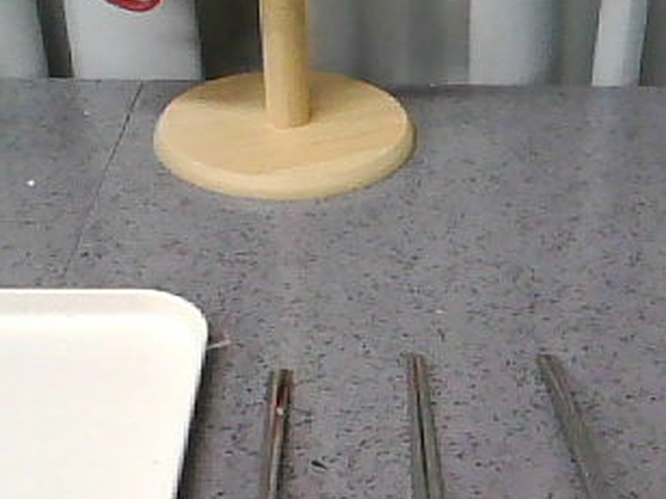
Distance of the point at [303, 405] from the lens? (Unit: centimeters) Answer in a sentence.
The distance between the lens and the point at [303, 405] is 44 centimeters.
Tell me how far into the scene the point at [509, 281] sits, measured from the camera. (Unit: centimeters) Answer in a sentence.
The distance between the lens and the point at [509, 281] is 51 centimeters.
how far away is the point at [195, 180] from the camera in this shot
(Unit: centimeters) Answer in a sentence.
The camera sees the point at [195, 180] at a depth of 59 centimeters.
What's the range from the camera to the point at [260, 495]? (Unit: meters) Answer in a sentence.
The point at [260, 495] is at a depth of 0.39 meters.
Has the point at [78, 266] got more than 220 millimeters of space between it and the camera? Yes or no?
yes
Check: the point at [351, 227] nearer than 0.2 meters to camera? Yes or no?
no
